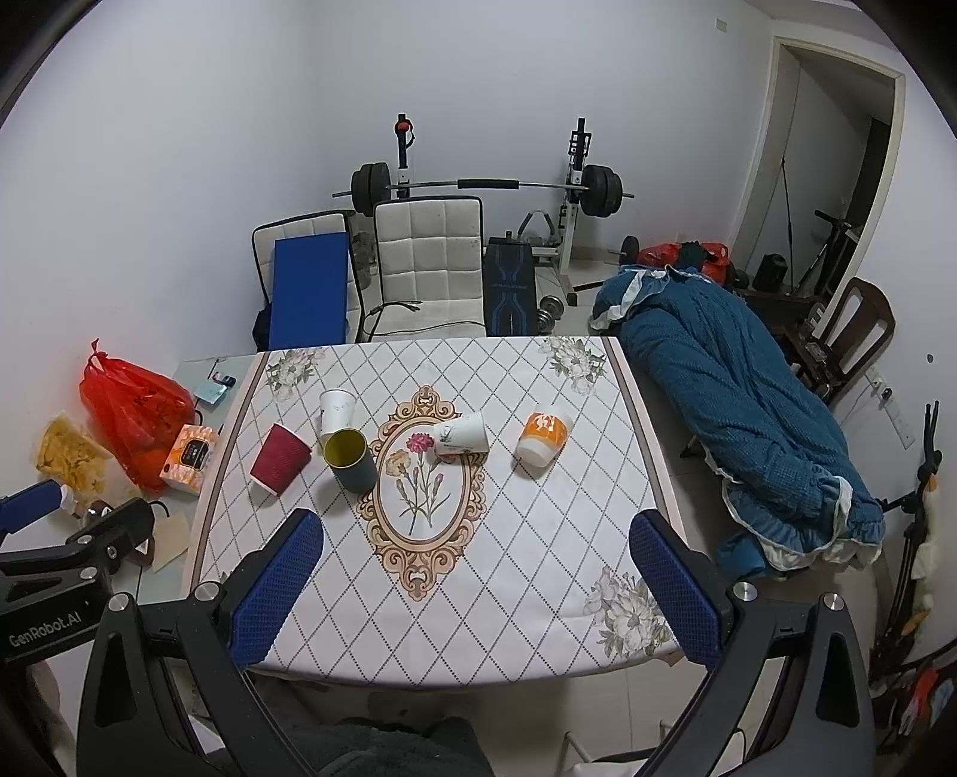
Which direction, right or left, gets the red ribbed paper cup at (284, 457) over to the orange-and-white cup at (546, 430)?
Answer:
right
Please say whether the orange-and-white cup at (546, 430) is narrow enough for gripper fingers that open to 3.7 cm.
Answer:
no
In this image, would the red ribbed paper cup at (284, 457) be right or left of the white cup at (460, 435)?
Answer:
left
